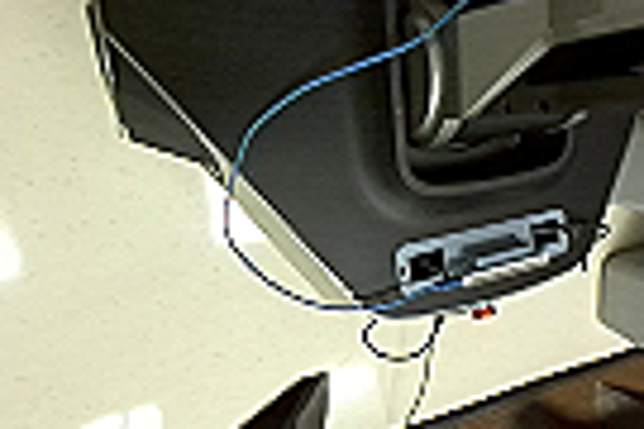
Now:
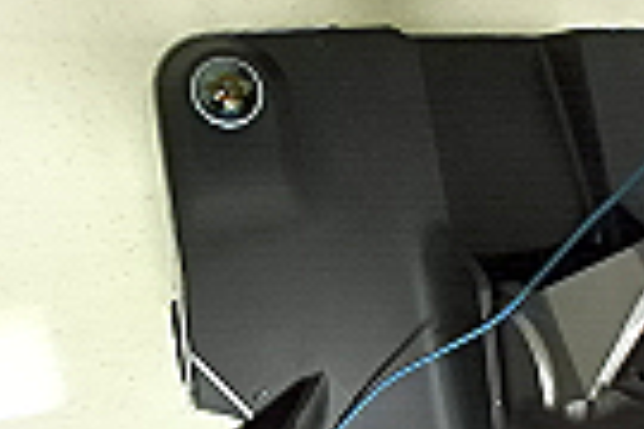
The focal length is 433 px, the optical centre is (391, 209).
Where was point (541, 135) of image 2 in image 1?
out of view
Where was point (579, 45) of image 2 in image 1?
out of view
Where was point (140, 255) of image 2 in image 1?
[70, 36]
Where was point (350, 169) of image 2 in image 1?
out of view
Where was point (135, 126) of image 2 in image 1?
out of view
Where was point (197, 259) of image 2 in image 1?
out of view
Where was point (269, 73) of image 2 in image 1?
out of view
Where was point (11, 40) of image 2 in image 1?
out of view
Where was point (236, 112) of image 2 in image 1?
out of view
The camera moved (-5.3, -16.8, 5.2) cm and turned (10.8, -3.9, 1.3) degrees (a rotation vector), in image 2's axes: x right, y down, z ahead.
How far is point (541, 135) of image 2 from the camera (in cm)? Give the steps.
Same point in image 1: out of view, so can't triangulate
Depth by eye ≈ 47.8 cm
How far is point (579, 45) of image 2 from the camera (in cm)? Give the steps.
Same point in image 1: out of view, so can't triangulate
Depth by eye ≈ 46.9 cm
